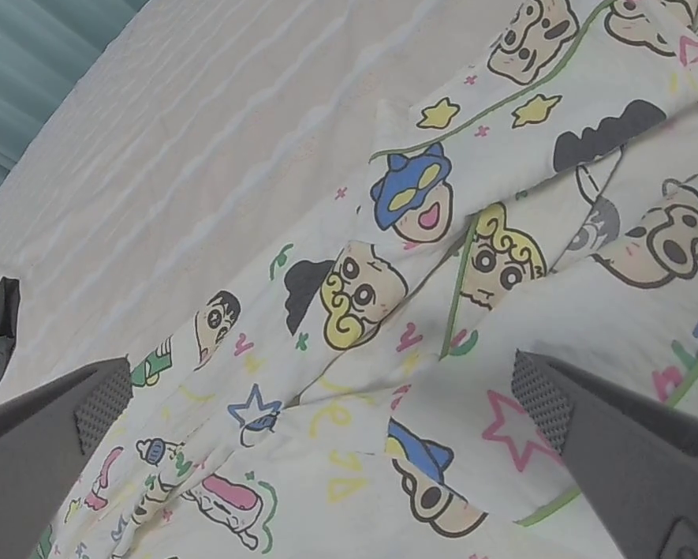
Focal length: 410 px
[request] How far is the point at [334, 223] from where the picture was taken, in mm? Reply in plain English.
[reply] From the lens, the point at [334, 223] is about 216 mm away.
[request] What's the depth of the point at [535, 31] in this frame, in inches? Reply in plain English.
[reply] The point at [535, 31] sits 6.4 in from the camera.
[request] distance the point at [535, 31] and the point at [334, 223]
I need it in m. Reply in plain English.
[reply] The 3D distance between the point at [535, 31] and the point at [334, 223] comes to 0.141 m.
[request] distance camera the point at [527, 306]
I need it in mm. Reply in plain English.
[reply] The estimated depth of the point at [527, 306] from the camera is 116 mm.
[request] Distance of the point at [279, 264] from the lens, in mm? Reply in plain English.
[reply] The point at [279, 264] is at a depth of 230 mm.
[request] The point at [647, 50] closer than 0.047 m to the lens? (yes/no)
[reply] no
